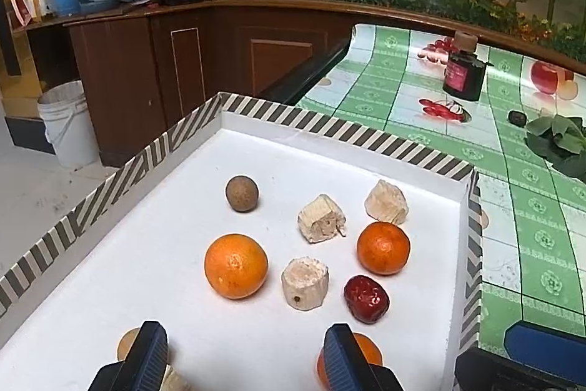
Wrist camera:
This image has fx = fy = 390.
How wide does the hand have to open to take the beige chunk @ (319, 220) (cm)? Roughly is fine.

Approximately 3 centimetres.

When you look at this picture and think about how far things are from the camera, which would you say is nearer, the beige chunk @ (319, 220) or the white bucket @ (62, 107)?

The beige chunk is in front.

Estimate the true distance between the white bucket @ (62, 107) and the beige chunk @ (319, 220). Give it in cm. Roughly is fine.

173 centimetres

